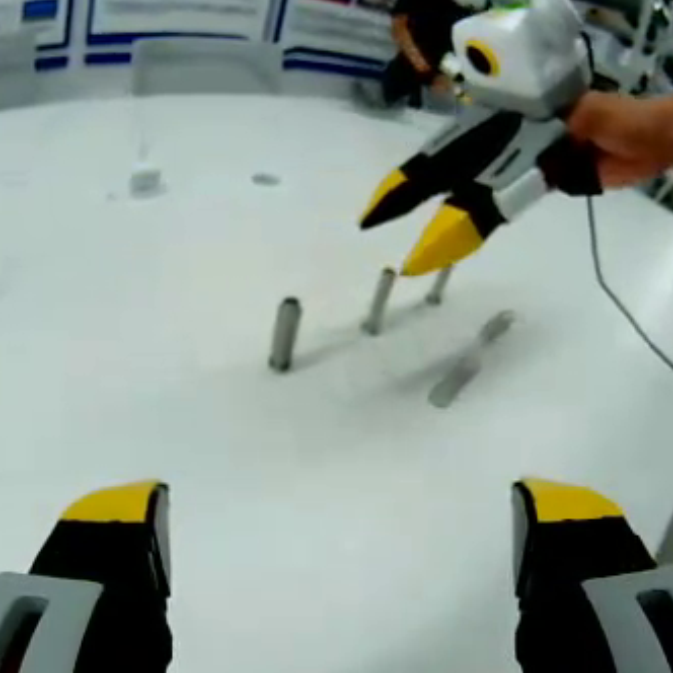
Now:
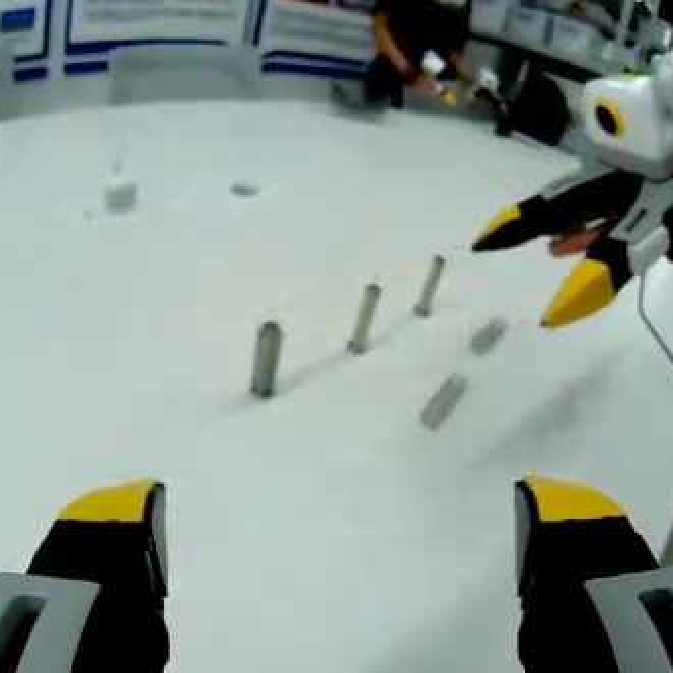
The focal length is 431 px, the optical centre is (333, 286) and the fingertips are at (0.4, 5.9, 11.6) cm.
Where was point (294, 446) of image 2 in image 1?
[307, 426]
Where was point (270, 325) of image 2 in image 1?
[291, 300]
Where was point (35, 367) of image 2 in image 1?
[57, 341]
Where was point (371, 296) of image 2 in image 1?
[387, 280]
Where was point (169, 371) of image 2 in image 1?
[189, 346]
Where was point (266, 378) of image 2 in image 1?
[284, 352]
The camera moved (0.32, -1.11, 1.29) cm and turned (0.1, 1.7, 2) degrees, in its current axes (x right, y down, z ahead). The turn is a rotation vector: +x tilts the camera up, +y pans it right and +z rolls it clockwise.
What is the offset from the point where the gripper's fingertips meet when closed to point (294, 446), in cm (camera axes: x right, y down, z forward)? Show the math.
Match in image 1: (307, 426)
Lens distortion: too large to triangulate
Depth by eye ≈ 24.9 cm
Right of the camera ≈ -2.3 cm
Down from the camera ≈ 9.8 cm
Offset = (right, down, depth) - fingertips = (-2.3, 9.8, 24.9) - (0.4, 5.9, 11.6) = (-2.7, 3.9, 13.3) cm
Between the fingers? no
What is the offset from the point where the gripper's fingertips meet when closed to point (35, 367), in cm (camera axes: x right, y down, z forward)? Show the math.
Match in image 1: (57, 341)
Lens distortion: too large to triangulate
Depth by eye ≈ 24.6 cm
Right of the camera ≈ -20.9 cm
Down from the camera ≈ 5.7 cm
Offset = (right, down, depth) - fingertips = (-20.9, 5.7, 24.6) - (0.4, 5.9, 11.6) = (-21.3, -0.2, 13.0) cm
Between the fingers? no
